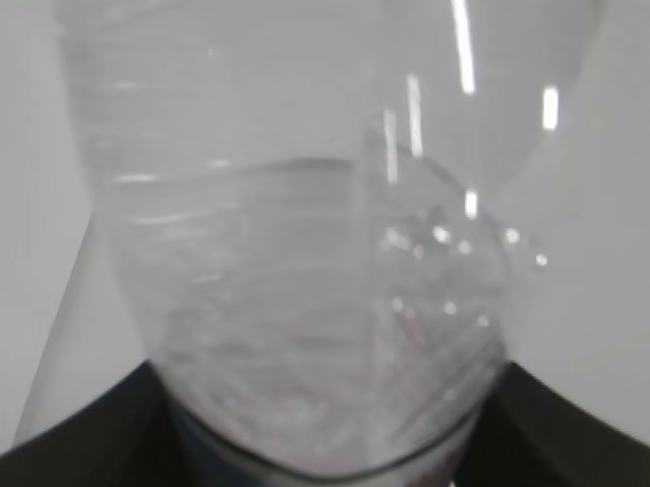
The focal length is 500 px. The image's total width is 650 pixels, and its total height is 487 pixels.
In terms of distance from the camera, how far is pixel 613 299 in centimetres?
32.1

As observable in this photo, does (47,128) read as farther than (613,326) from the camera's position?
Yes

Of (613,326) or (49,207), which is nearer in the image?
(613,326)

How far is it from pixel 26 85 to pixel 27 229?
0.417ft

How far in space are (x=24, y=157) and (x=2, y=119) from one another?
0.038 m

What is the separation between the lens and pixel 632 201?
1.100ft

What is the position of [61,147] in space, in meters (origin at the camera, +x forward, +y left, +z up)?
(0.480, 0.254, 0.074)

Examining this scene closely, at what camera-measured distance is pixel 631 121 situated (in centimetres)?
34.7

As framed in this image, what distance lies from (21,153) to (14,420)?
231mm

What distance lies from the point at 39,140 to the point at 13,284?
13.2 centimetres

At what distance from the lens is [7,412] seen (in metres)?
0.422

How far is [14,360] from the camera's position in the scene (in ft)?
1.416

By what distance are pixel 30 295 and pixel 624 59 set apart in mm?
523

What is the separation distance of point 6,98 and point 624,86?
487mm

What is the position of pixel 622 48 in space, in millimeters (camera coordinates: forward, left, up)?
(363, -213, 128)

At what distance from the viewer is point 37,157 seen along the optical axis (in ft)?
1.510

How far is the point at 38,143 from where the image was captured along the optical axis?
1.507 ft

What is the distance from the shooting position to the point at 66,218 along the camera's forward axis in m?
0.502

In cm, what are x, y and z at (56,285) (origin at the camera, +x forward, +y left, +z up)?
(48.6, 26.2, -5.9)

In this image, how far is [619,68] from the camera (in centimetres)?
36.1
